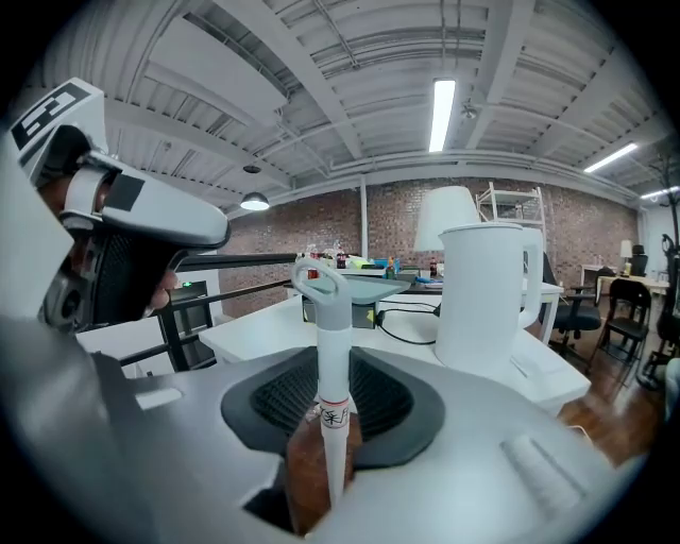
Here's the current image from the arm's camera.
Which one is closer up, the point at (385,183) or the point at (258,190)?
(A) the point at (385,183)
(B) the point at (258,190)
(A) the point at (385,183)
Which of the point at (301,189) and the point at (394,150) is at the front, depth-wise?
(A) the point at (394,150)
(B) the point at (301,189)
(A) the point at (394,150)
What's the distance to the point at (396,227) from the camera position?
(A) 1.32 m
(B) 2.72 m
(B) 2.72 m
how far is the point at (326,196) from the point at (318,247) in real life
(A) 1.10 m
(B) 0.64 m
(C) 0.37 m
(D) 1.90 m
(A) 1.10 m
How far off is the point at (318,247) from whoever took this picture?
(A) 7.28 m
(B) 3.37 m
(C) 1.56 m
(D) 15.71 m
(B) 3.37 m
What distance separates the point at (326,196) from the camera?
(A) 14.62 m
(B) 5.35 m
(C) 3.24 m
(D) 8.85 m
(C) 3.24 m
